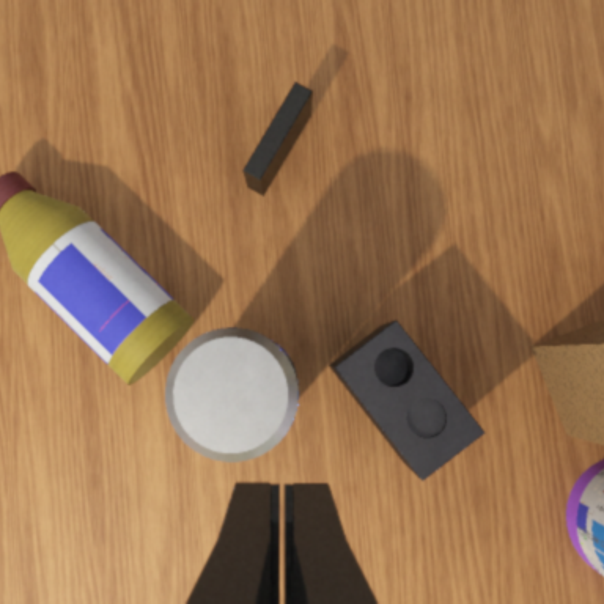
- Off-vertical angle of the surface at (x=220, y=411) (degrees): 90°
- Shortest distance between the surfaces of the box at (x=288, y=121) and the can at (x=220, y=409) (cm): 8.1 cm
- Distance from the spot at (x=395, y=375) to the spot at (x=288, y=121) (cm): 14.4 cm
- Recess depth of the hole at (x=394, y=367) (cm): 2.1 cm
